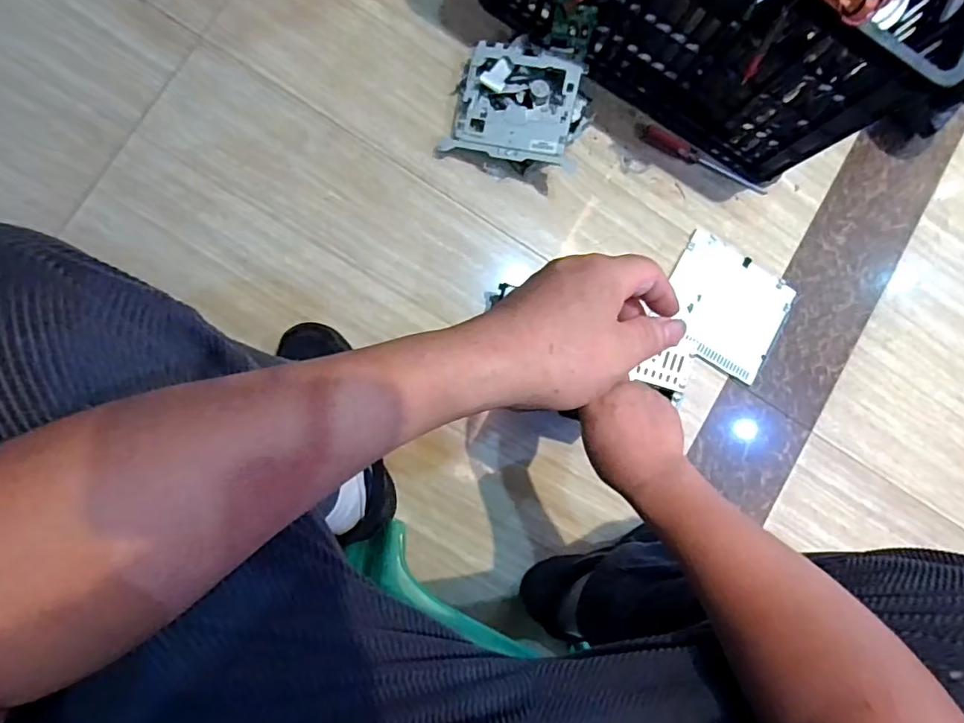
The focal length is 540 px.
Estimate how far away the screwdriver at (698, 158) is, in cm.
74.7
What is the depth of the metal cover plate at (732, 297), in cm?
75.3
